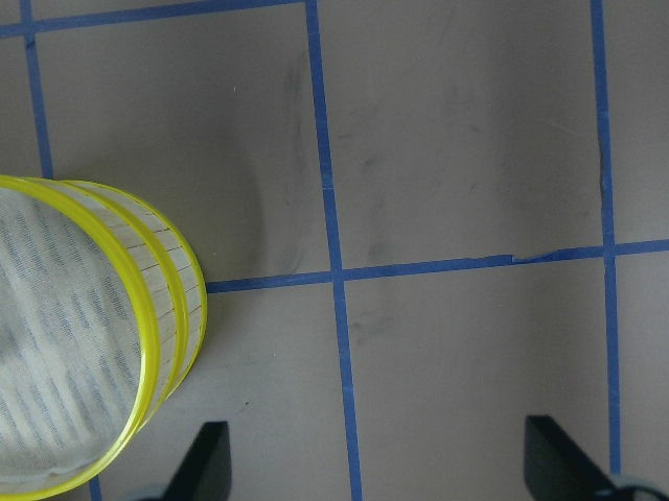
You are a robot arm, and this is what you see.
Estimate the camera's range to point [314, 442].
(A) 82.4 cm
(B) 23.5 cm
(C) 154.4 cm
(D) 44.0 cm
(D) 44.0 cm
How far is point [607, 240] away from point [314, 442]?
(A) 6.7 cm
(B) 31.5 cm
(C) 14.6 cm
(B) 31.5 cm
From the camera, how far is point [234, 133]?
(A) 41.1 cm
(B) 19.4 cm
(A) 41.1 cm
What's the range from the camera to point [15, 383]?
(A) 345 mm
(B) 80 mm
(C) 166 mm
(A) 345 mm
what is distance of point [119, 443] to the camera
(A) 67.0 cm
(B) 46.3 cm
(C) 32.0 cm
(C) 32.0 cm
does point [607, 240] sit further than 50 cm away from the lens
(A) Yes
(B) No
(B) No
